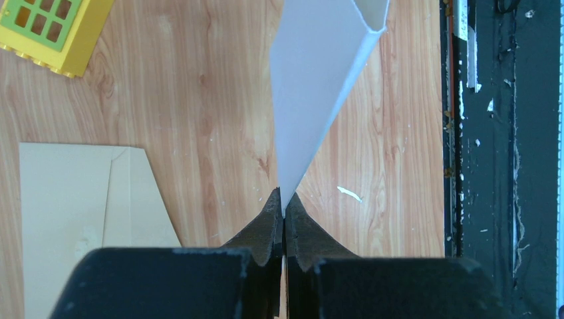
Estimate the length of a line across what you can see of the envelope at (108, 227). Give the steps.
Physical size ~ 15.5 cm
Edge pixels: (22, 230), (172, 225)
Apparent size = sqrt((172 - 22)**2 + (230 - 225)**2) = 150 px
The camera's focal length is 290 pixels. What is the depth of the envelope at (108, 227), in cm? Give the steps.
Distance = focal length * physical size / apparent size = 290 * 15.5 / 150 = 30.0 cm
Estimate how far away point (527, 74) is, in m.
0.322
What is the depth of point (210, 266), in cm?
3.2
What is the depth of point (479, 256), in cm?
33.8
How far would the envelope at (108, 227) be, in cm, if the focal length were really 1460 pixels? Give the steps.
Distance = focal length * physical size / apparent size = 1460 * 15.5 / 150 = 150.9 cm
